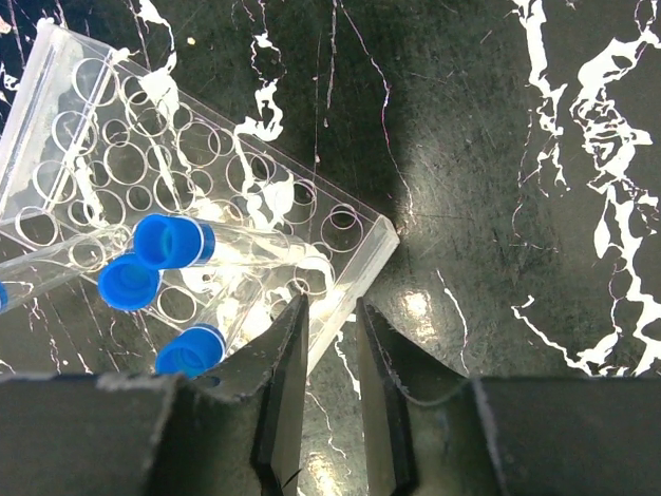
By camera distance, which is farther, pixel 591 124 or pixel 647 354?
pixel 647 354

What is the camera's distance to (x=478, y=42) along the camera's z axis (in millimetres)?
156

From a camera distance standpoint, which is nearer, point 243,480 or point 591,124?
point 243,480

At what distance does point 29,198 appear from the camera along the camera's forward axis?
180mm

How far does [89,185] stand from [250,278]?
79 millimetres

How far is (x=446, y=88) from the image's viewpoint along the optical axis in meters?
0.161

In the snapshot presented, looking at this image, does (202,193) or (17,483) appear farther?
(202,193)

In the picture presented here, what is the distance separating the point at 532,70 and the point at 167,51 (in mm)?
142

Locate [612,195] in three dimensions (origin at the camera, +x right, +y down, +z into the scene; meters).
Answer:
(0.117, -0.022, 0.168)

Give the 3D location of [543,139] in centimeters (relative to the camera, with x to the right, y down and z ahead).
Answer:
(8.5, -4.3, 16.4)

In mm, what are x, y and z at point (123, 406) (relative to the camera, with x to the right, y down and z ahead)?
(-16, 13, 33)

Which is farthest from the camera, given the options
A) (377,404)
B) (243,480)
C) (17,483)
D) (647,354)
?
(647,354)

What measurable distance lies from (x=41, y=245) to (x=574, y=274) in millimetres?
237

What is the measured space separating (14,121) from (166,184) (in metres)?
0.065

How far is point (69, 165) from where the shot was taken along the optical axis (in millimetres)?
175

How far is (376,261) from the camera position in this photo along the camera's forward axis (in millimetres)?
180

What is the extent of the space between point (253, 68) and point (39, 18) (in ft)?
0.279

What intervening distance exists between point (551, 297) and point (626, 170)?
6.0 cm

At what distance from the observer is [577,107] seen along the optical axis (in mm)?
160

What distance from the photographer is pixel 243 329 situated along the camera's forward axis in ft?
0.627

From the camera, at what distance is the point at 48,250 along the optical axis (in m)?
0.178

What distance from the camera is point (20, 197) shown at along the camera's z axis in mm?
179

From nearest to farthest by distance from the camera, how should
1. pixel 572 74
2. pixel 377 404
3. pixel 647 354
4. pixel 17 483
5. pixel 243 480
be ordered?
pixel 17 483
pixel 243 480
pixel 377 404
pixel 572 74
pixel 647 354
